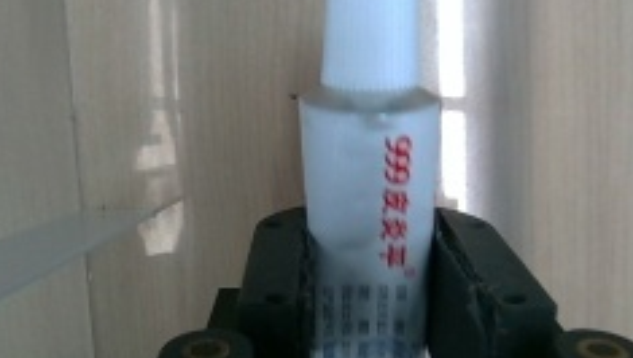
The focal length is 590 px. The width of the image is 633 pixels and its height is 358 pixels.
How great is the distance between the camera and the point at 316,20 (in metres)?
0.121

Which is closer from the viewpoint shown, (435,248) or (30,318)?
(435,248)

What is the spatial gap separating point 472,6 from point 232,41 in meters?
0.049

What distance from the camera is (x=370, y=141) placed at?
0.270 ft

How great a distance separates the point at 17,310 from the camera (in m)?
0.126

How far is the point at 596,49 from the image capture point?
0.399 feet

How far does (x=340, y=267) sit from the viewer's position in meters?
0.088

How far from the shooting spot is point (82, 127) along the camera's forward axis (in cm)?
12.3

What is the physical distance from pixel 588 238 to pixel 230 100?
8.2 centimetres

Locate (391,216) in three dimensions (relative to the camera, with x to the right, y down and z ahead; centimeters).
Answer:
(1.1, 0.6, 8.6)

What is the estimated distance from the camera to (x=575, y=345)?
71 mm

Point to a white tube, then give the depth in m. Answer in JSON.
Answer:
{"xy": [367, 232], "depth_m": 0.086}

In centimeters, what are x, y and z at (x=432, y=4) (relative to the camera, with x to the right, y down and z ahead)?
(2.3, -3.5, 12.1)

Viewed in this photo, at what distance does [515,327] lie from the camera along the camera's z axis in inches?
2.83

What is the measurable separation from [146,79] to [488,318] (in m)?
0.084

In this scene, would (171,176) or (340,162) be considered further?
(171,176)

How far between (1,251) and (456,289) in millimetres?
97
